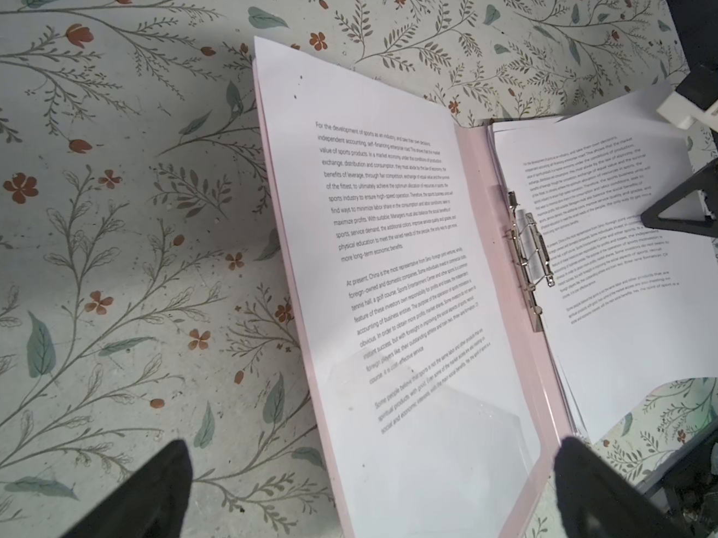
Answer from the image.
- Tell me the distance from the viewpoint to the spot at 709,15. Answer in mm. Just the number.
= 554
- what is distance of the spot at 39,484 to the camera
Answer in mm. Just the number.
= 218
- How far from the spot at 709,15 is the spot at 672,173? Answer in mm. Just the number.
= 397
